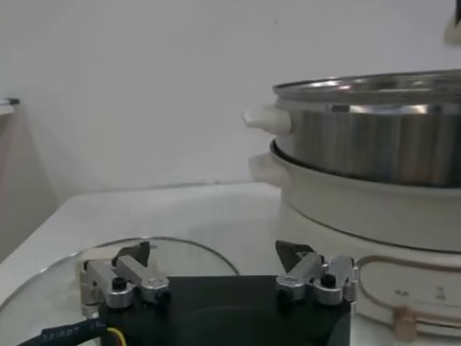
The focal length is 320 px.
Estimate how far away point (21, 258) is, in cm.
46.9
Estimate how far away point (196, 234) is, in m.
0.499
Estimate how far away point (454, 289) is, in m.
0.257
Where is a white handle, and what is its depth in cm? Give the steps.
Pixel: (269, 118)
Edge pixels: (245, 112), (291, 125)
Size in pixels = √((291 - 245)² + (125 - 112)²) = 48 px
True size ≈ 5.3 cm
Distance = focal length × true size / size in pixels = 320 × 5.3 / 48 = 35.3 cm
